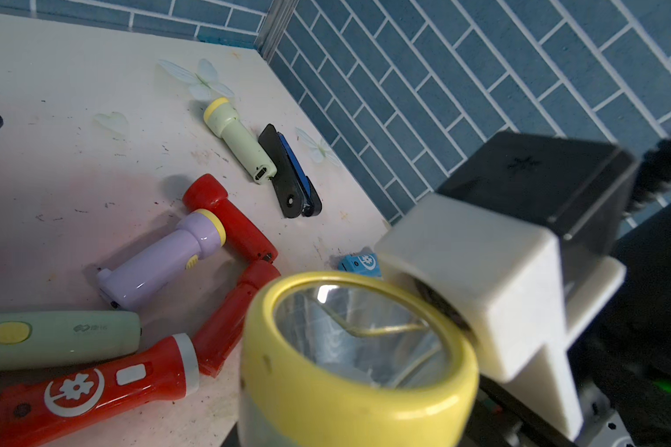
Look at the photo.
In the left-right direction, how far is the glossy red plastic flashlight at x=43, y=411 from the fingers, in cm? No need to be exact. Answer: Measured left/right from the fingertips, the glossy red plastic flashlight at x=43, y=411 sits 17 cm left.
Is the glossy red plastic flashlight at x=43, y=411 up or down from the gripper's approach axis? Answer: To aim directly at the glossy red plastic flashlight at x=43, y=411, the end effector must shift, in its own frame, down.
